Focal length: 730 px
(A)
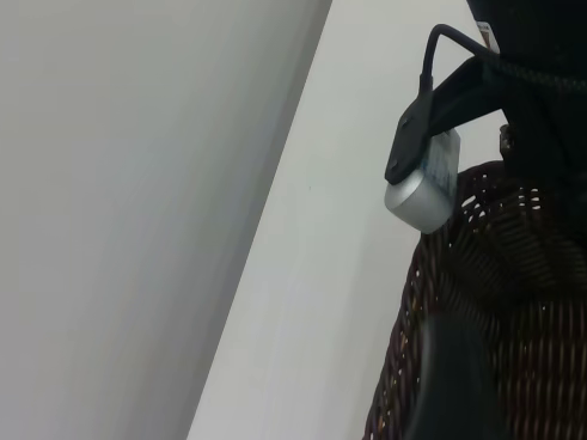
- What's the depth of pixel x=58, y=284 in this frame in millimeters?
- 503 millimetres
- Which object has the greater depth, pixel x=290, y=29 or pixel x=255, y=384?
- pixel x=290, y=29
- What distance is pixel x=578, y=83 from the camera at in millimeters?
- 284 millimetres
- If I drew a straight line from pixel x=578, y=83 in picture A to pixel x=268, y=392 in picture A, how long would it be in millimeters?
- 341 millimetres
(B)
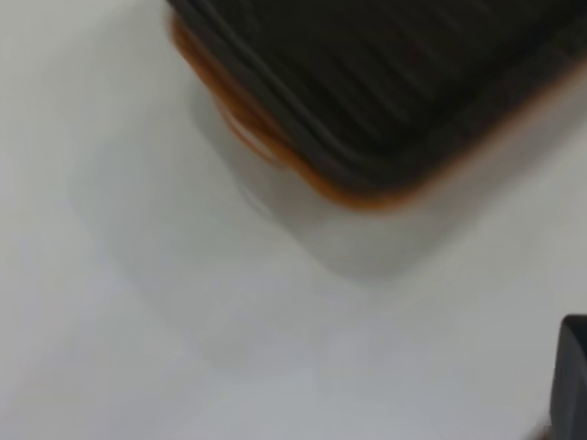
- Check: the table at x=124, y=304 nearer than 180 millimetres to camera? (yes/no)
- no
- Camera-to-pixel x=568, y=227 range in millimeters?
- 448 millimetres
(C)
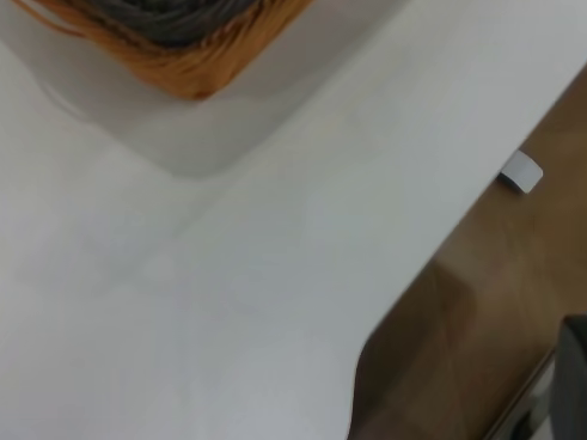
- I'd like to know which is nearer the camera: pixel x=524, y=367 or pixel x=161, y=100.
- pixel x=161, y=100
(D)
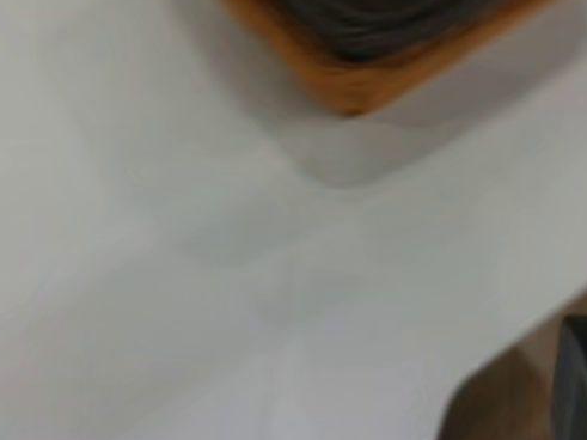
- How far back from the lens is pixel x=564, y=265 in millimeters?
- 413 millimetres
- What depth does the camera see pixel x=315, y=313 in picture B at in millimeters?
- 436 millimetres
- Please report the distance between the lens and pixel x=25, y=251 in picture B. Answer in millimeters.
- 466 millimetres
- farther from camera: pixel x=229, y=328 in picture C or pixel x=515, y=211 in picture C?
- pixel x=515, y=211 in picture C
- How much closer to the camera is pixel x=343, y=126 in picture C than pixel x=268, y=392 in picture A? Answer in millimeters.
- 110 millimetres
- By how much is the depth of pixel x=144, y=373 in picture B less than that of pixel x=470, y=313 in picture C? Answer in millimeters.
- 923 millimetres
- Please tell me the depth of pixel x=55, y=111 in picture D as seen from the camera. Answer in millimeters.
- 440 millimetres
